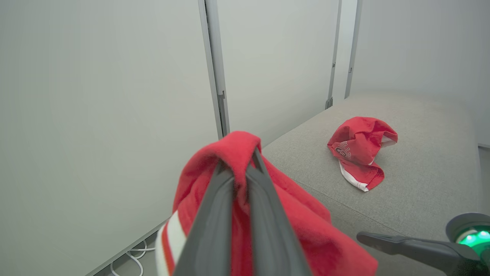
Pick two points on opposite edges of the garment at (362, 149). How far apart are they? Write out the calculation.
True size ~ 16.4 cm
Opposite edges: (344, 176), (382, 121)
Size in pixels = sqrt((382 - 344)**2 + (176 - 121)**2) = 67 px
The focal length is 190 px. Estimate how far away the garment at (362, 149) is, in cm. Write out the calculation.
Distance from the camera = focal length * true size / size in pixels = 190 * 16.4 / 67 = 46.5 cm
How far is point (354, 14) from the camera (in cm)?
121.3
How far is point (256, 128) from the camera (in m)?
1.010
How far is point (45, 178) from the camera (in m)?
0.440
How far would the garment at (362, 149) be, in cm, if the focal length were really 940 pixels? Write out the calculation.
Distance from the camera = focal length * true size / size in pixels = 940 * 16.4 / 67 = 230.1 cm
